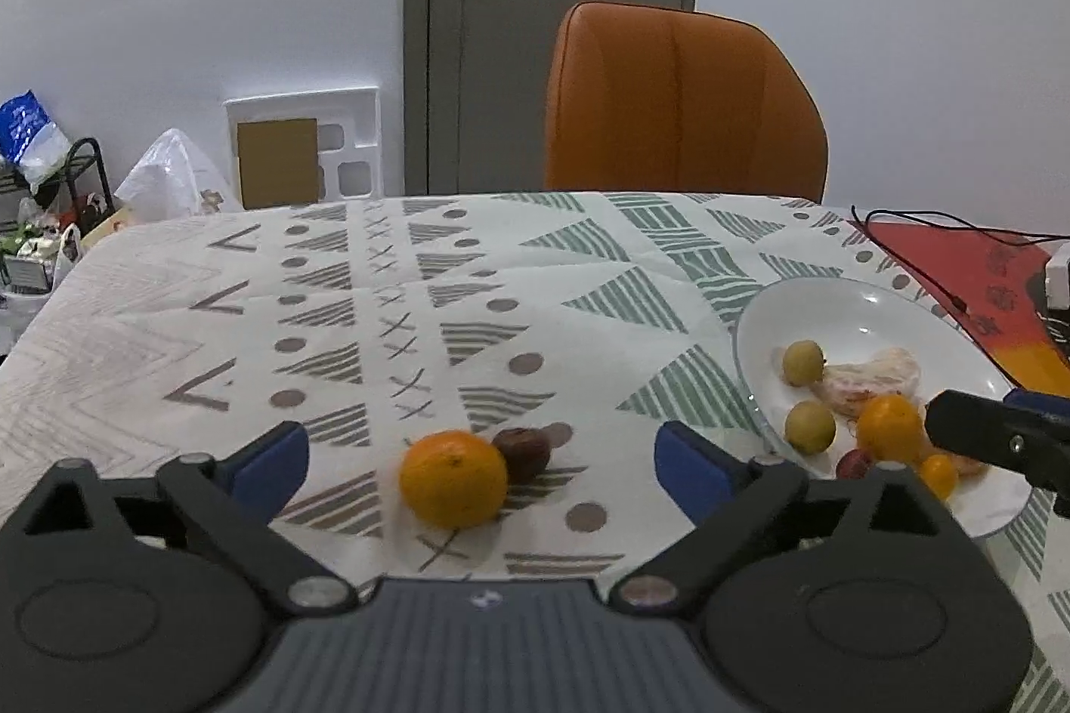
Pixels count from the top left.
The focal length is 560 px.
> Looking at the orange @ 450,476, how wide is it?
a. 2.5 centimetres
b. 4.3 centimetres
b
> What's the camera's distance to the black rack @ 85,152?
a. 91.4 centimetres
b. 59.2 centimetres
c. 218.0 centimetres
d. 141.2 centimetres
d
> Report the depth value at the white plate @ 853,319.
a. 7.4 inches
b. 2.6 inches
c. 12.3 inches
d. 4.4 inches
c
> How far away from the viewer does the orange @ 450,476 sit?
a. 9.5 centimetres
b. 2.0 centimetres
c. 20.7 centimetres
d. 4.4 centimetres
c
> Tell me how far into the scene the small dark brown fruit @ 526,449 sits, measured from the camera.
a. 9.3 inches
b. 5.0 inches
a
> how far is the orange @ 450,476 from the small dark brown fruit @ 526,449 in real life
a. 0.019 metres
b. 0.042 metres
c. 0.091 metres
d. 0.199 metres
b
